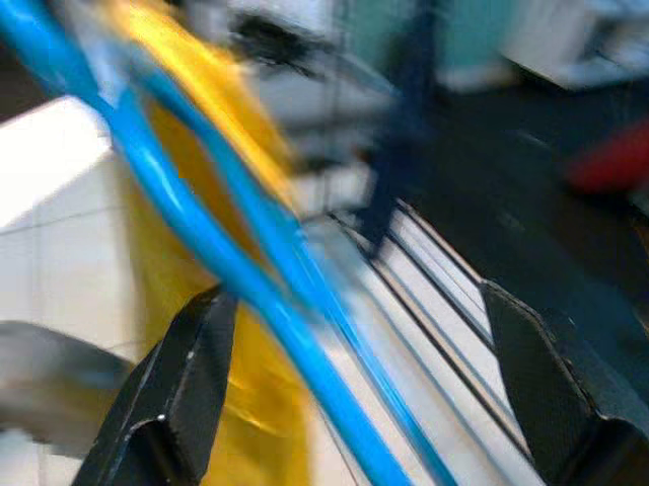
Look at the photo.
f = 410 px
When the spot at x=561, y=414 and the spot at x=276, y=334 are compared by camera distance, the farther is the spot at x=276, y=334.
The z-distance from the camera to the spot at x=547, y=400 is 81 mm.
The spot at x=129, y=133 appears at a camera distance of 96 mm.
Looking at the spot at x=179, y=414 and the spot at x=218, y=296, the camera sits closer to the spot at x=179, y=414.
From the lens, the spot at x=519, y=412 is about 93 mm away.
The estimated distance from the spot at x=276, y=334 to the spot at x=547, y=400 is 58 mm.
